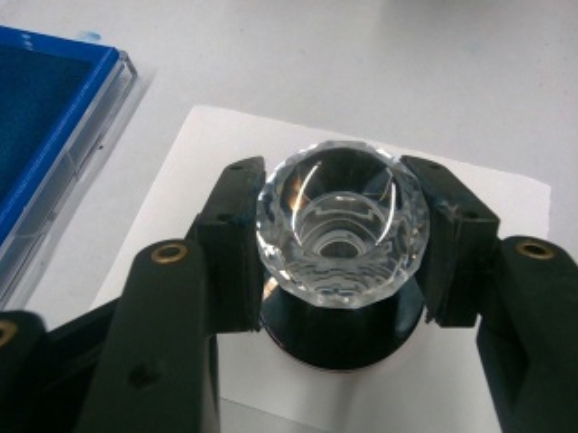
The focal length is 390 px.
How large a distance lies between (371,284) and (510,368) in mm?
30

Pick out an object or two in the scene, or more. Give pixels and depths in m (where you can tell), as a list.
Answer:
- small white paper (519, 206): 0.140 m
- faceted crystal knob (344, 224)

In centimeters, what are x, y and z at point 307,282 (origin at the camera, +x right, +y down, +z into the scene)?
(0.4, 1.4, 8.5)

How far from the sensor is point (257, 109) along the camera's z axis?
16.6 cm

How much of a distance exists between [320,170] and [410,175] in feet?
0.076

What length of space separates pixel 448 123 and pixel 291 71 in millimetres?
72

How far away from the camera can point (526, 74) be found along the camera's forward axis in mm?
164

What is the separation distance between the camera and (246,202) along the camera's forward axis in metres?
0.087

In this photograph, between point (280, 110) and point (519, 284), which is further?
point (280, 110)

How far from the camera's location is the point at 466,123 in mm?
156

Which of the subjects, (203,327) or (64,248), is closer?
(203,327)

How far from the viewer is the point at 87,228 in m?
0.150

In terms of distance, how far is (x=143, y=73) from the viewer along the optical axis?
180 millimetres

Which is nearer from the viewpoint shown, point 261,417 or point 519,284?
point 519,284

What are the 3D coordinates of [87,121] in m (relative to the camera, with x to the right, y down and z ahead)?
(-0.078, -0.037, 0.156)

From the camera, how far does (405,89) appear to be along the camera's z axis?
16.5cm

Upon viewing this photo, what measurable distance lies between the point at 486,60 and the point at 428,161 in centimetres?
9.6

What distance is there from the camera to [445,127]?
0.156m
